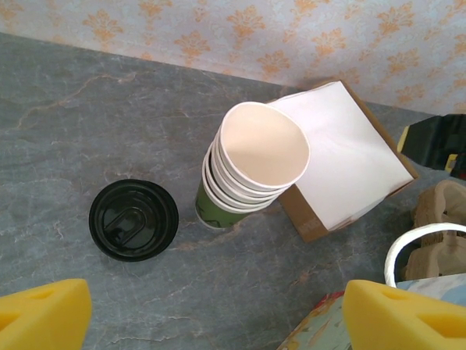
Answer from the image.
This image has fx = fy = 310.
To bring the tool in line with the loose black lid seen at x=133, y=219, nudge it left.
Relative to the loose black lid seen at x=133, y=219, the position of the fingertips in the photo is lower.
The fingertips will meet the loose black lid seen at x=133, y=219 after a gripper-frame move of 93 mm to the left, 117 mm down and 219 mm forward.
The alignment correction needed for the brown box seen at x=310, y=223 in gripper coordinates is 126 mm to the right and 159 mm down.
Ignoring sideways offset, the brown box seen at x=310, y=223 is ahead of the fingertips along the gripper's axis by 278 mm.
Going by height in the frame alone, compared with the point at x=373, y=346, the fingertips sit higher.
